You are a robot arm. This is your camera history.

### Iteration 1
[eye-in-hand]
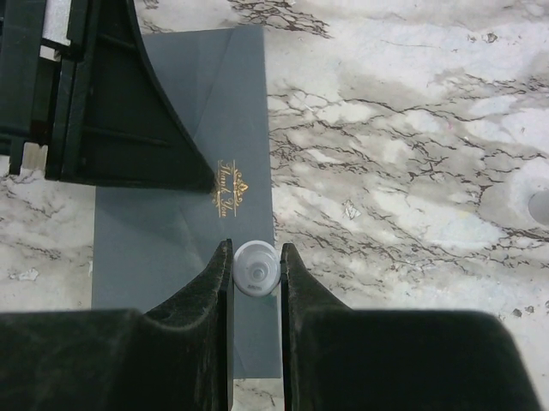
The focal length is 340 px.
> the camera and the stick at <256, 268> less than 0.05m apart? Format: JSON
{"result": false}
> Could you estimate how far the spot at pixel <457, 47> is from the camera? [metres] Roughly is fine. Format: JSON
{"result_m": 0.21}
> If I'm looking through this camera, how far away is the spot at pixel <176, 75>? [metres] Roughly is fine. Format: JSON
{"result_m": 0.22}
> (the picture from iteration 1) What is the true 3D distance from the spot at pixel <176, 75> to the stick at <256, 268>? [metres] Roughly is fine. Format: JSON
{"result_m": 0.16}
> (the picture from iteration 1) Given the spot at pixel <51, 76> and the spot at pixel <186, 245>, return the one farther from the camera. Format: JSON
{"result": "spot at pixel <186, 245>"}

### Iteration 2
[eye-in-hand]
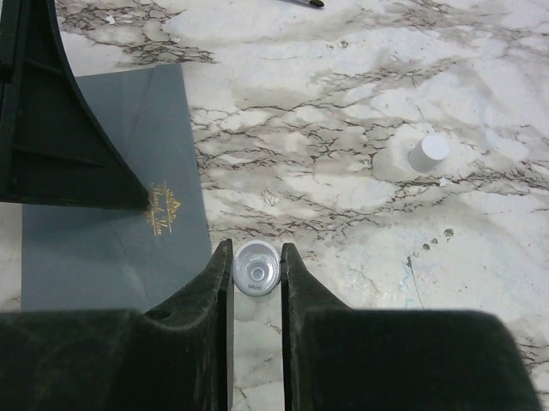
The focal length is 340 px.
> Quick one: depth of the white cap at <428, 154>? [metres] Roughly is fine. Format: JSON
{"result_m": 0.22}
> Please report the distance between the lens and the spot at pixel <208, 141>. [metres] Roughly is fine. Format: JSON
{"result_m": 0.23}
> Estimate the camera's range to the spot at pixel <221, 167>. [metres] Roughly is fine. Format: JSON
{"result_m": 0.23}
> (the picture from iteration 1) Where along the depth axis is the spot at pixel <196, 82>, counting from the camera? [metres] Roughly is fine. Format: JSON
{"result_m": 0.22}
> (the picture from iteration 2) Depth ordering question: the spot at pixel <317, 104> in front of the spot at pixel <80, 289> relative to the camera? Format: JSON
{"result": false}
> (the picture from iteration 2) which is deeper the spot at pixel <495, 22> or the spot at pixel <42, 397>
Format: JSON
{"result": "spot at pixel <495, 22>"}
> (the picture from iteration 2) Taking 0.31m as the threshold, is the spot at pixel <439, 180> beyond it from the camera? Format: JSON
{"result": false}
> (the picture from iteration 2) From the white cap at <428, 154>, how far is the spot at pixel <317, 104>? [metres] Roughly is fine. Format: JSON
{"result_m": 0.09}
